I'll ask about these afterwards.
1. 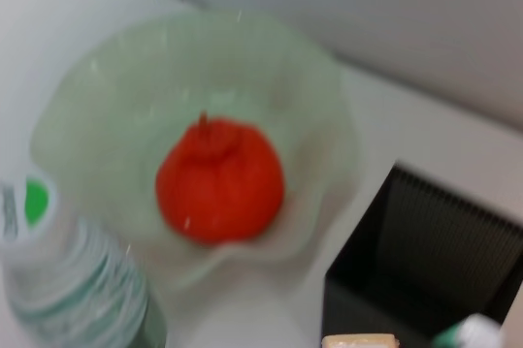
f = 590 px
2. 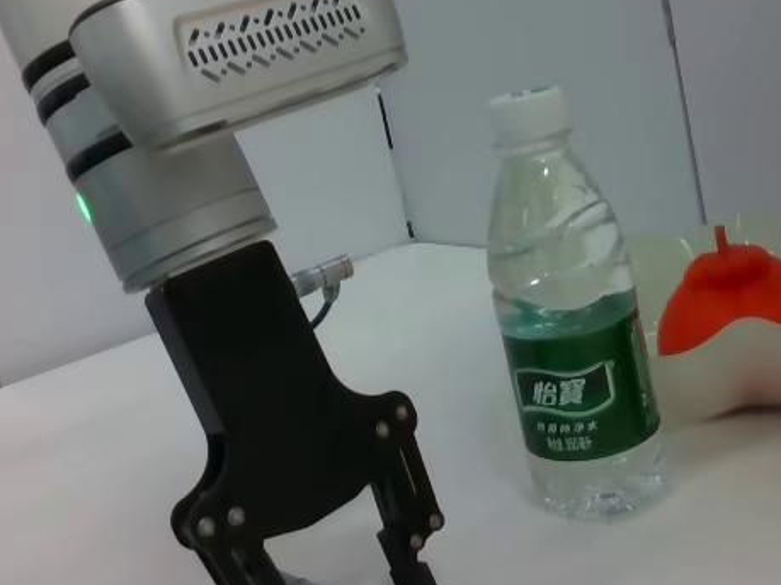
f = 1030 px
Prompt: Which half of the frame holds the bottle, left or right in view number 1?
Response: left

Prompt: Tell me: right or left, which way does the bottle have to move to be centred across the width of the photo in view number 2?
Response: left

